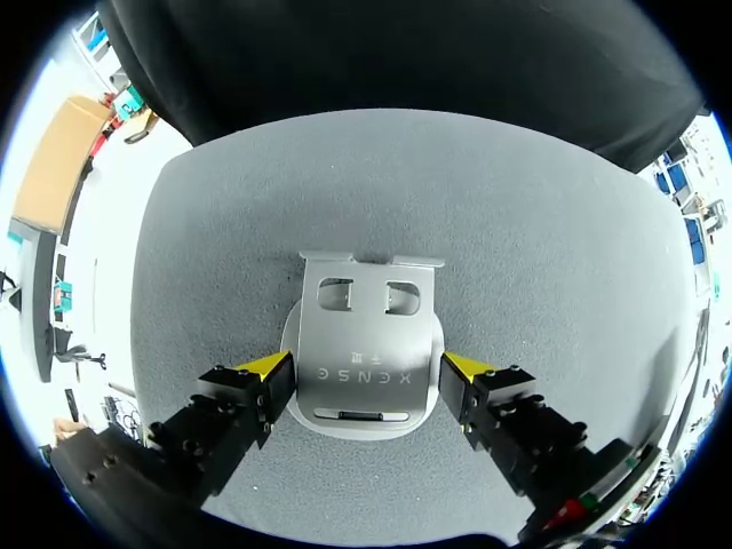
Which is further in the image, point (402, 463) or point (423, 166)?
point (423, 166)

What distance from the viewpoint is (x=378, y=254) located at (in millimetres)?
126

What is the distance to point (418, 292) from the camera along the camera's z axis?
0.348ft

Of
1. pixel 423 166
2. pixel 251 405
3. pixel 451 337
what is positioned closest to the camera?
pixel 251 405

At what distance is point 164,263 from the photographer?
0.119m

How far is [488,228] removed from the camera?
0.433 feet

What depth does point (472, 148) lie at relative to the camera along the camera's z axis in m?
0.145

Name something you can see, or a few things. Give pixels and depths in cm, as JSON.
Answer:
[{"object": "metal phone stand", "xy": [364, 332], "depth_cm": 9.9}]

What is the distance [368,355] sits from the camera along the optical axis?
9.7 centimetres

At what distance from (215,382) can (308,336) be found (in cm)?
4.5

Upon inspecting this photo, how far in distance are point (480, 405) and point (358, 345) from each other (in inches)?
2.16

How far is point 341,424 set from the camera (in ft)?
0.298

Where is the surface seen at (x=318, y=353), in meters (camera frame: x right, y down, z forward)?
(-0.021, 0.036, 0.097)

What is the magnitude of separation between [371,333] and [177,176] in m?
0.181

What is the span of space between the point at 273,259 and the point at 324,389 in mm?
72

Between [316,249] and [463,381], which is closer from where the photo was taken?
[463,381]

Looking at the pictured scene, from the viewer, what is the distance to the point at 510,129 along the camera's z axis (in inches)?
6.04

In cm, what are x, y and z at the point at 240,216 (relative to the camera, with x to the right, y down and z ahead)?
(-7.6, -3.1, 12.8)
